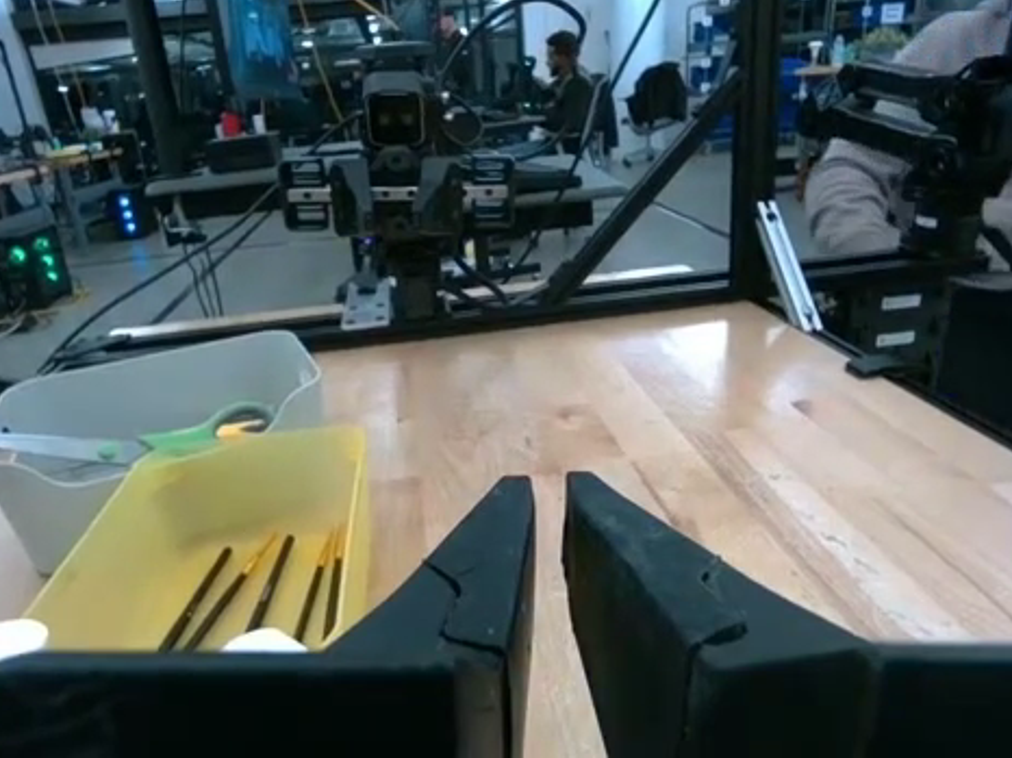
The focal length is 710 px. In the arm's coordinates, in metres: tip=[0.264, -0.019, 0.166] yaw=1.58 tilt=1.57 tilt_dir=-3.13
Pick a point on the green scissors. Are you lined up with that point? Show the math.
Green scissors: at (96, 446)
Spot straight below the gripper: below the image
Offset right in the image ≈ -0.243 m
Offset up in the image ≈ 0.269 m
Image right, in the arm's axes = (cos(yaw), sin(yaw)) = (cos(1.58), sin(1.58)) = (-0.009, 1.000)
Image up, in the arm's axes = (-sin(yaw), cos(yaw)) = (-1.000, -0.009)
Move = offset right × image right + offset up × image up = -0.243 × (-0.009, 1.000) + 0.269 × (-1.000, -0.009) = (-0.267, -0.245) m
Goal = tip + move = (0.264, -0.019) + (-0.267, -0.245) = (-0.003, -0.264) m
Length of the move = √((-0.267)² + (-0.245)²) = 0.362 m
Lined up (within 0.02 m)? 0.362 ≥ 0.02, so no
